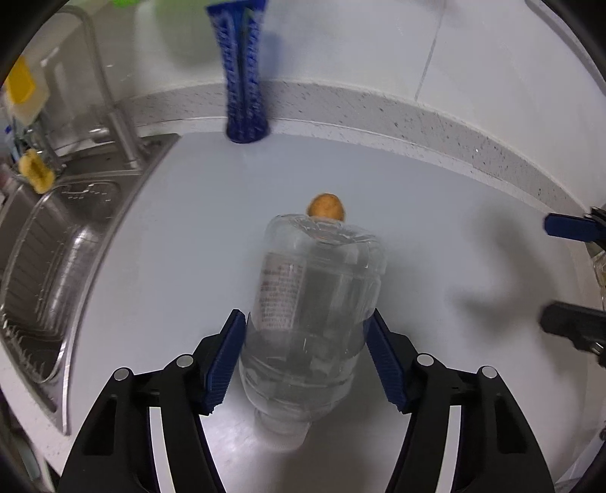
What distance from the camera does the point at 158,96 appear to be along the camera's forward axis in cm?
23.8

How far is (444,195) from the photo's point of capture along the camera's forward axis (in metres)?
0.233

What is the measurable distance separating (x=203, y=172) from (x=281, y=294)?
7.65 inches

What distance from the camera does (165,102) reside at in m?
0.250

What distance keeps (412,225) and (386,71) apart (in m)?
0.192

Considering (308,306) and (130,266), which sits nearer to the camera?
(308,306)

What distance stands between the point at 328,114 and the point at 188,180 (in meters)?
0.193

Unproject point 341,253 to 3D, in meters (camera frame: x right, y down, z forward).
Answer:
(0.015, -0.001, 0.097)

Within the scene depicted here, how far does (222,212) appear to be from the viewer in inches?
7.88

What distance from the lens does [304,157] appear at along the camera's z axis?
24.1 cm

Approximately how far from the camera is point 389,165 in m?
0.247

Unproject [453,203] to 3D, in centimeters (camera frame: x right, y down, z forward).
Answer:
(17.3, -6.2, 22.8)

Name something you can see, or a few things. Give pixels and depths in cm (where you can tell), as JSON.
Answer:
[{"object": "brown walnut", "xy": [326, 207], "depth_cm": 19.0}, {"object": "clear plastic bottle", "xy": [314, 303]}]

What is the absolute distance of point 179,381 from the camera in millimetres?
62

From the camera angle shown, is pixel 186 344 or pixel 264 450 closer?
pixel 264 450

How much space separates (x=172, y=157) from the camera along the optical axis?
23.7 cm

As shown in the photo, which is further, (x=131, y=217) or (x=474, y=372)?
(x=131, y=217)

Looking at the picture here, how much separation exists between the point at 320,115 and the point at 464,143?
0.210 m
